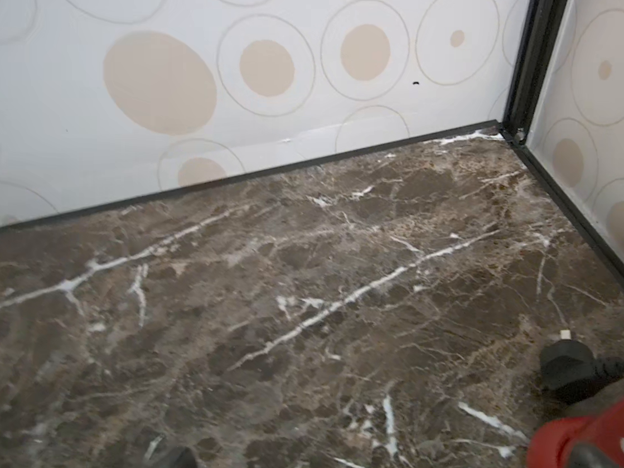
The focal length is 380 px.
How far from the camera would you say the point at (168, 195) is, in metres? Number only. 0.486
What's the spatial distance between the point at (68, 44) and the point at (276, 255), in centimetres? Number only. 26.9
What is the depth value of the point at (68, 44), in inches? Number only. 16.2
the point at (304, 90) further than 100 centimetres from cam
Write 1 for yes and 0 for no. 0
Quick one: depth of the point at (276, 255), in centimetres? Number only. 38.8
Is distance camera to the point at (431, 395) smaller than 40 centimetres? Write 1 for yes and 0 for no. 1
